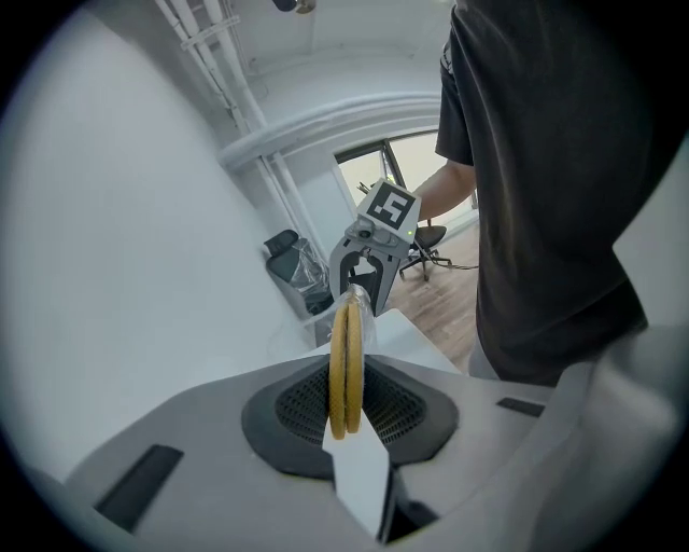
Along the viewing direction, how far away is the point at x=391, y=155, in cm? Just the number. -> 209.4
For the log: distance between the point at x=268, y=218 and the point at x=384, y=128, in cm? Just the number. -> 210.0
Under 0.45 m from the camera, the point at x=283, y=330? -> No.
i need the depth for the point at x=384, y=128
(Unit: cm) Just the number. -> 185.1
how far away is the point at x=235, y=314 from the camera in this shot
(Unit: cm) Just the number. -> 64.4
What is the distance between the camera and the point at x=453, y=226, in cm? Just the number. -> 246.9
